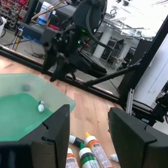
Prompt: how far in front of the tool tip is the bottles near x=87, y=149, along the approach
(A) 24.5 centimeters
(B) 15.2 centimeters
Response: B

